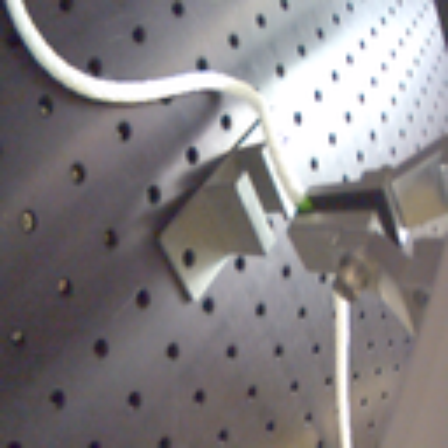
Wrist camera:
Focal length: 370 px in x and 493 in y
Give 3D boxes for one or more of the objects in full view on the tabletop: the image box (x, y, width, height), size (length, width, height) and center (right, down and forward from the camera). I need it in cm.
gray metal bracket: [161, 147, 133, 154]; [5.2, 3.1, 2.9]; [0.2, 0.1, 16.7] cm

